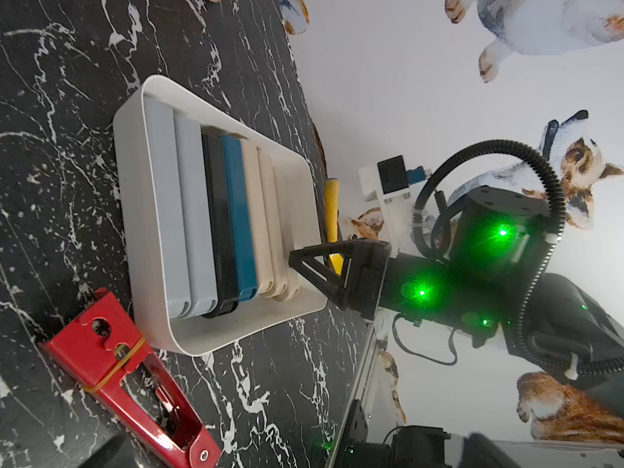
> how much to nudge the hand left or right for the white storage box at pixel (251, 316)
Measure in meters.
Left: 0.047 meters.
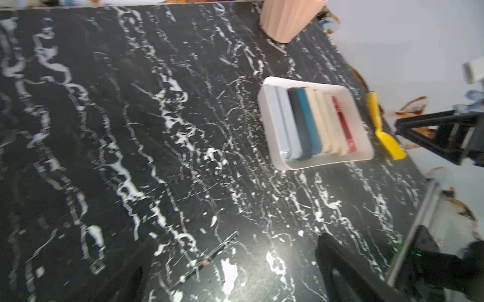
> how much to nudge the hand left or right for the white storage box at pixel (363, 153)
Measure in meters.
Right: 0.303 meters.
